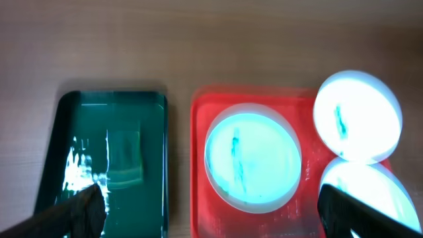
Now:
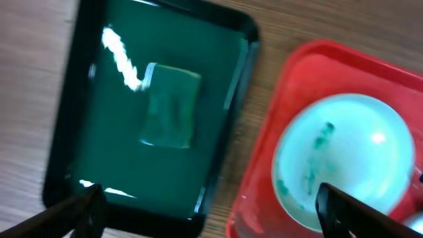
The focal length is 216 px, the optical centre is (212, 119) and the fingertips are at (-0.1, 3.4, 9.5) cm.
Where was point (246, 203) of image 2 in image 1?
[200, 212]
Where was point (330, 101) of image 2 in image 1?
[227, 123]
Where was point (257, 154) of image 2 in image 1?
[194, 174]
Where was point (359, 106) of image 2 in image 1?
[247, 120]
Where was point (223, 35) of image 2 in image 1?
[148, 107]
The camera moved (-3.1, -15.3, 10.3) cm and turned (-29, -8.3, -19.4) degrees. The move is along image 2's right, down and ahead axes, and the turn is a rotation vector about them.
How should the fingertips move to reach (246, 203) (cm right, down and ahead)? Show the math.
Match in image 1: (200, 212)
Lens distortion: small
Corrected for the turn = (200, 212) rotated by (29, 8.3, 19.4) degrees = (221, 96)
Parallax in y = 96 - 203 = -107 px
Pixels from centre = 96 - 119 = -23 px
Depth = (focal length * move down - pixels from centre * move ahead) / parallax = (216 * (-15.3) - (-23) * 10.3) / (-107) = (-3304.8 - (-236.9)) / (-107) = -3067.9 / (-107) = 28.7 cm
Right of the camera = (x - centre x) * depth / focal length = (246 - 212) * 28.7 / 216 = 4.5 cm
Down from the camera = (y - centre y) * depth / focal length = (203 - 119) * 28.7 / 216 = 11.2 cm
Offset = (right, down, depth) - fingertips = (4.5, 11.2, 28.7) - (-0.1, 3.4, 9.5) = (4.6, 7.8, 19.2) cm
Between the fingers? no
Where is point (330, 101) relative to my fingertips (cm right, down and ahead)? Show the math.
Match in image 1: (227, 123)
Lens distortion: small
Corrected for the turn = (227, 123) rotated by (29, 8.3, 19.4) degrees = (281, 17)
Parallax in y = 17 - 101 = -84 px
Pixels from centre = 17 - 119 = -102 px
Depth = (focal length * move down - pixels from centre * move ahead) / parallax = (216 * (-15.3) - (-102) * 10.3) / (-84) = (-3304.8 - (-1050.6)) / (-84) = -2254.2 / (-84) = 26.8 cm
Right of the camera: about 14.8 cm
Down from the camera: about -2.3 cm
Offset = (right, down, depth) - fingertips = (14.8, -2.3, 26.8) - (-0.1, 3.4, 9.5) = (14.9, -5.7, 17.3) cm
Between the fingers? no
